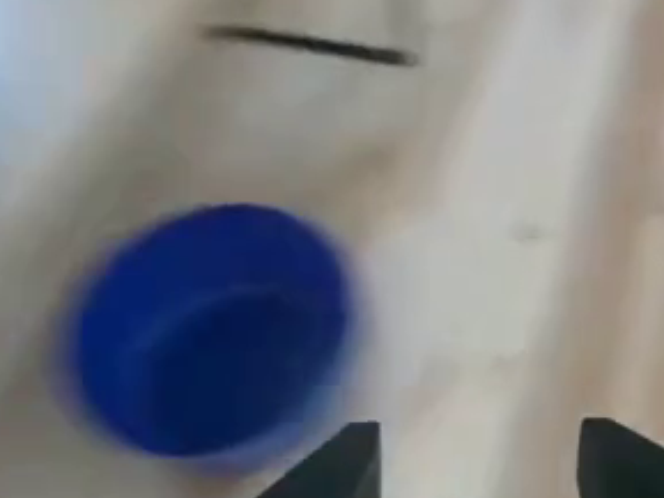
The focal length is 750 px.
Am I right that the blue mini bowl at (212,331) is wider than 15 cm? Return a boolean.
false

